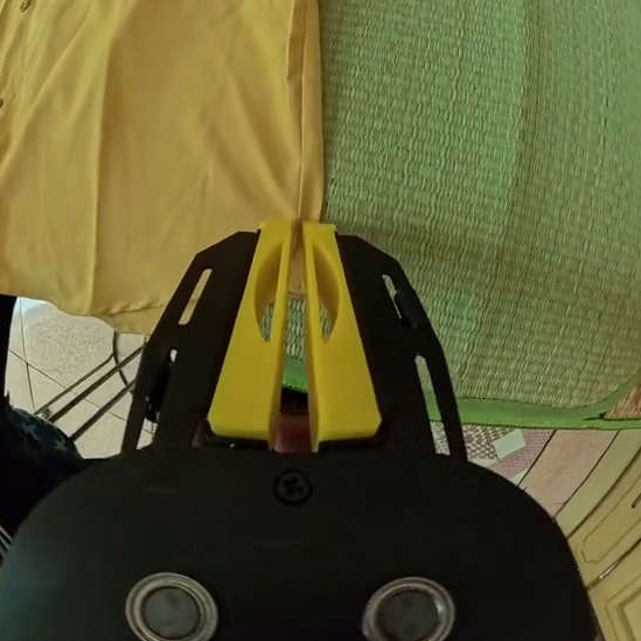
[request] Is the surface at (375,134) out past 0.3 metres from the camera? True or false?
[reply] false
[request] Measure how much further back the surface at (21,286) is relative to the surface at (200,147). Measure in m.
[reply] around 0.067 metres
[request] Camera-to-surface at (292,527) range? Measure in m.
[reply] around 0.049 metres
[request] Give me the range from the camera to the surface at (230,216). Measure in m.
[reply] around 0.242 metres
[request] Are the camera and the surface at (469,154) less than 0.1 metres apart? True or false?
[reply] false
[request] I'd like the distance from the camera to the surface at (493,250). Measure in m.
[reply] around 0.239 metres
